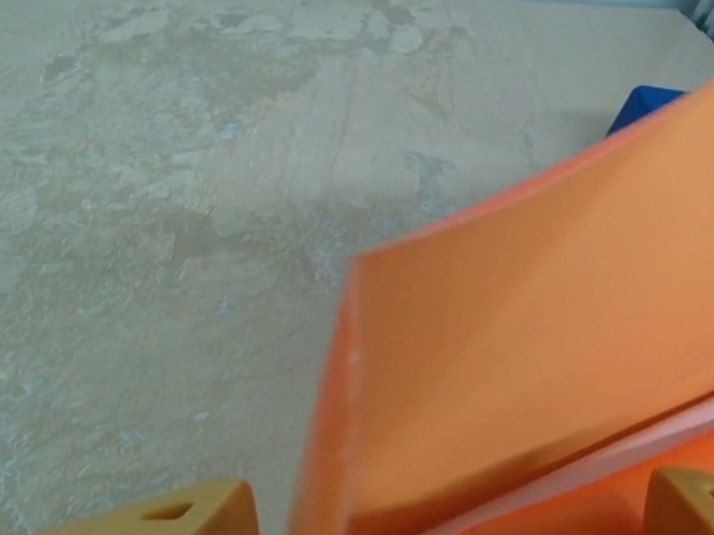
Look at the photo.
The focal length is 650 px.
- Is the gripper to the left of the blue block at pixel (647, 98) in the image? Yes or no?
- Yes
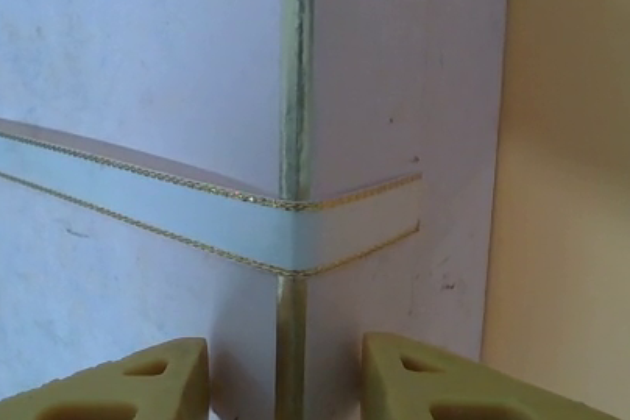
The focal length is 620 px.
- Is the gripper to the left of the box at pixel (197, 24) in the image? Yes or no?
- No
